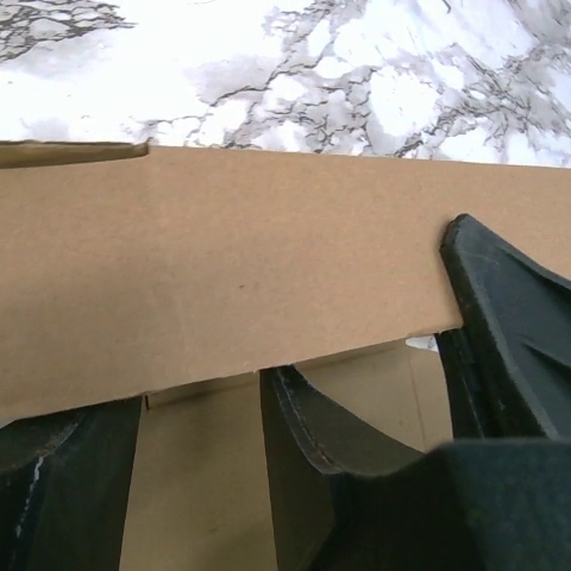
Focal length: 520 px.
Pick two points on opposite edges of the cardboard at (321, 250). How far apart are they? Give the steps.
Physical span ~ 4.9 cm
Opposite edges: (309, 154), (335, 353)
Apparent span = sqrt((335 - 309)**2 + (353 - 154)**2) = 201 px
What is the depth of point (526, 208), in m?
0.166
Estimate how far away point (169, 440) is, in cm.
19.0
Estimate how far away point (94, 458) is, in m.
0.087
